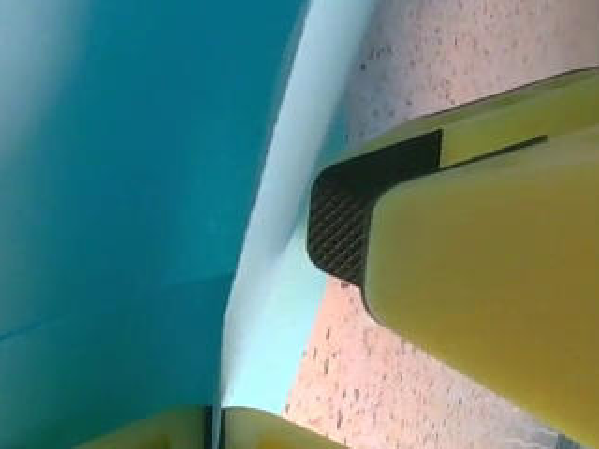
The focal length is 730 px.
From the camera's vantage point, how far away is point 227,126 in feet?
0.380

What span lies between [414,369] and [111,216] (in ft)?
0.454

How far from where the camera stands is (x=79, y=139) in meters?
0.086

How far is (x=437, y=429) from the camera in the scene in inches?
9.37

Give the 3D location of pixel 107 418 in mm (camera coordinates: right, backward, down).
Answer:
(-25, -96, 26)

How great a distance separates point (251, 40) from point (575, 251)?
0.069m

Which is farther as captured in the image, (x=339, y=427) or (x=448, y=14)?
(x=448, y=14)

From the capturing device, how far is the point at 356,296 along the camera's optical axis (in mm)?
170

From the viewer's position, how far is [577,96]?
0.390ft

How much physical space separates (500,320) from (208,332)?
0.053 meters

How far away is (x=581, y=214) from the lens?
0.229 feet

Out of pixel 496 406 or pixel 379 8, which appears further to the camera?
pixel 496 406

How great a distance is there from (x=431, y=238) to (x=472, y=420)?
21.9cm

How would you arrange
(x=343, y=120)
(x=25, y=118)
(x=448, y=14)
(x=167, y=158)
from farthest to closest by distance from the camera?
(x=448, y=14) > (x=343, y=120) > (x=167, y=158) > (x=25, y=118)

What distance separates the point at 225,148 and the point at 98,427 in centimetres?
4.7

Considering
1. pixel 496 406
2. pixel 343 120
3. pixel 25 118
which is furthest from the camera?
pixel 496 406

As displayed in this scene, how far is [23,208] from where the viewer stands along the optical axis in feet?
0.259

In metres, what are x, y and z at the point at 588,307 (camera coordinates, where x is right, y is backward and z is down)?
(0.026, -0.070, 0.007)

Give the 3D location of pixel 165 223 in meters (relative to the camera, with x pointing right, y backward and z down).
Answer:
(-0.019, -0.104, 0.000)

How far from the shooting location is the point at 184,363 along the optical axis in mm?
110

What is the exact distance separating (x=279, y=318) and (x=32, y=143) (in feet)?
0.218

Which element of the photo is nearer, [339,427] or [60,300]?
[60,300]

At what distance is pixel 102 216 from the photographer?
9.2 cm
